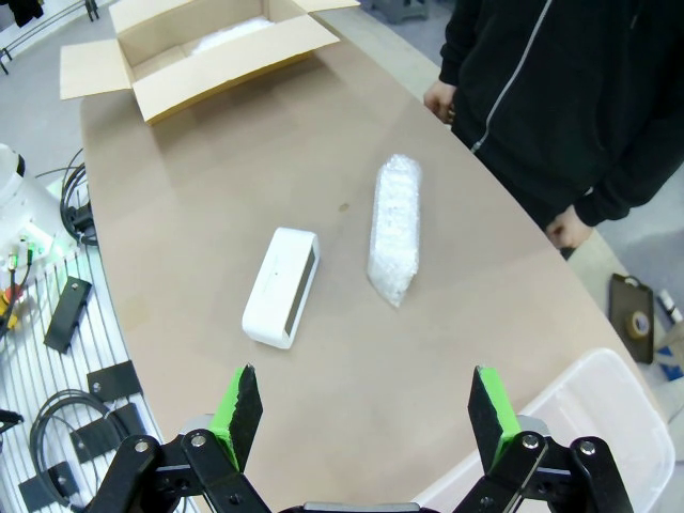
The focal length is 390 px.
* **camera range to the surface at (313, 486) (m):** 0.392
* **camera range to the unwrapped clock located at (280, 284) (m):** 0.422
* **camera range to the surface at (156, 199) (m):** 0.562
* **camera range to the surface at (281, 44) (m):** 0.569
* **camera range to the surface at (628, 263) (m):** 1.580
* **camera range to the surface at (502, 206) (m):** 0.557
